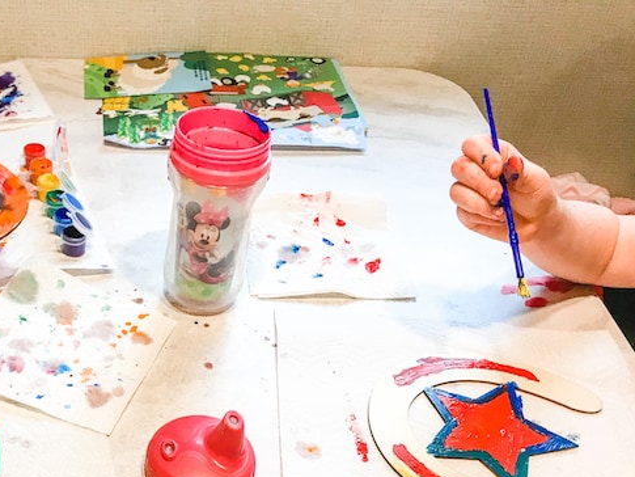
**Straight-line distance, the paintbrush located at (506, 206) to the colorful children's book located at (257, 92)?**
approx. 34 cm

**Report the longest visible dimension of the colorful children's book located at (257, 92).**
approx. 24 cm

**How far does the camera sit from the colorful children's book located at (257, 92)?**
approx. 103 cm

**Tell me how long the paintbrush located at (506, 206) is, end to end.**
approx. 15 cm

